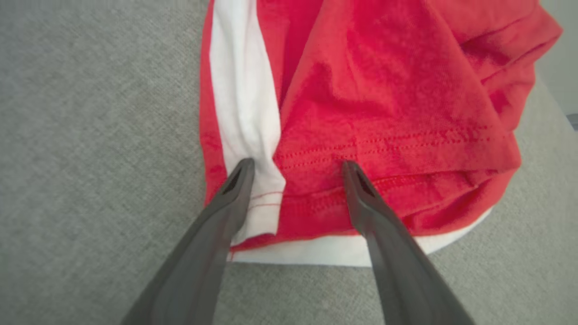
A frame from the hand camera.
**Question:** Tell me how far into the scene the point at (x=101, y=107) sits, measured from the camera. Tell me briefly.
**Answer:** Depth: 7.3 centimetres.

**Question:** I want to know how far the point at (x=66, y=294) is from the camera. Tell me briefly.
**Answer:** Close to 6.5 centimetres.

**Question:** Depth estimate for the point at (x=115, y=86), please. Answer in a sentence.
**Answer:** It's 7.4 centimetres away.

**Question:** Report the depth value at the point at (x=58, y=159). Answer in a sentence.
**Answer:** That's 6.8 centimetres.

